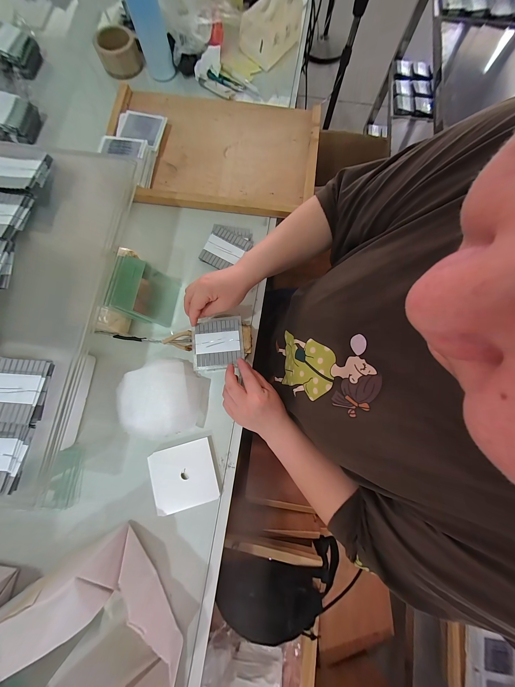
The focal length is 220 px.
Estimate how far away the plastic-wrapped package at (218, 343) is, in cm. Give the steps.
Opposite edges: (218, 317), (218, 369)
Actual size ≈ 9.2 cm
Apparent size = 369 - 317 = 52 px
Depth = focal length · actual size / apparent size = 220 · 9.2 / 52 = 38.9 cm
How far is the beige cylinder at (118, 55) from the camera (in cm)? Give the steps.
Opposite edges: (106, 25), (129, 78)
Actual size ≈ 14.5 cm
Apparent size = √((129 - 106)² + (78 - 25)²) = 58 px
Depth = focal length · actual size / apparent size = 220 · 14.5 / 58 = 55.0 cm
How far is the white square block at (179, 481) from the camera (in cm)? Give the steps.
Opposite edges: (151, 486), (215, 470)
Actual size ≈ 11.4 cm
Apparent size = √((215 - 151)² + (486 - 470)²) = 66 px
Depth = focal length · actual size / apparent size = 220 · 11.4 / 66 = 38.0 cm
